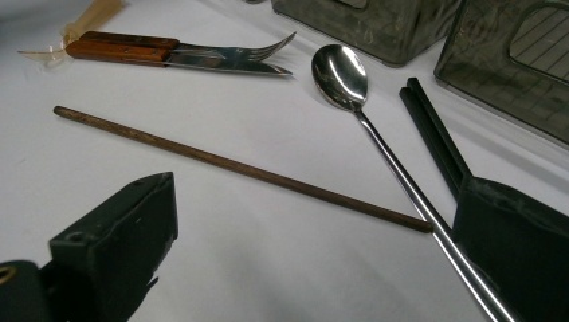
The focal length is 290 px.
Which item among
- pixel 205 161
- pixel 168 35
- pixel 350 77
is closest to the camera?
pixel 205 161

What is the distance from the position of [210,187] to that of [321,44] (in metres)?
0.15

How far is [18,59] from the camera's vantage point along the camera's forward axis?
0.878 feet

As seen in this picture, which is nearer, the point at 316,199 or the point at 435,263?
the point at 435,263

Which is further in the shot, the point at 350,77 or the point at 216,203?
the point at 350,77

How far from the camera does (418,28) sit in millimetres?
195

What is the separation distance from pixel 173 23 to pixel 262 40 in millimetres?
104

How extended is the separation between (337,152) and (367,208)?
3.9 cm

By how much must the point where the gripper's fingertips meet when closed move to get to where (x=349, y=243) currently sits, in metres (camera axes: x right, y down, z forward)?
(0.021, 0.031, 0.021)

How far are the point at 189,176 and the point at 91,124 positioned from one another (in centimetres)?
9.2

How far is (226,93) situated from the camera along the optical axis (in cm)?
21.1

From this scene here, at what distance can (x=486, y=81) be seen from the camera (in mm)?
172

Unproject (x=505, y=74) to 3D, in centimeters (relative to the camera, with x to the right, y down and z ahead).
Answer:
(12.3, -4.8, 16.2)

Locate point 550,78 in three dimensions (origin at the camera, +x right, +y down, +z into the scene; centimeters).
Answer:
(13.5, -4.2, 14.7)

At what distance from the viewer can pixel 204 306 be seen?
0.12 meters

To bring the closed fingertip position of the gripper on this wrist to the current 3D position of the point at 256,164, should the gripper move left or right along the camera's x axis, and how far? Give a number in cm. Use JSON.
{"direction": "left", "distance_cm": 2.4}

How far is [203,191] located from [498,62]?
178 millimetres

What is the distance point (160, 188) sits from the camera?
0.07 metres

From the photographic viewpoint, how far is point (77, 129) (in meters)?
0.20

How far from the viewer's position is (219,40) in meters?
0.26

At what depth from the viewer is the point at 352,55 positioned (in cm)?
19.5

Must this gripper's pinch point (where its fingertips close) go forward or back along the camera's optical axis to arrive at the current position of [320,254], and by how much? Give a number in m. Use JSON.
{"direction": "forward", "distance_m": 0.019}

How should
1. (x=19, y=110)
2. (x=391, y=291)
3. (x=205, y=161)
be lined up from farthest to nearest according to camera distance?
(x=19, y=110) > (x=205, y=161) > (x=391, y=291)

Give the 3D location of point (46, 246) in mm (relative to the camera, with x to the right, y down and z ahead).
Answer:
(-120, 43, 145)

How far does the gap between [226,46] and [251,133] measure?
11.2 centimetres

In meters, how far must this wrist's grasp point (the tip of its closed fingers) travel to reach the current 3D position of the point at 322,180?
0.05
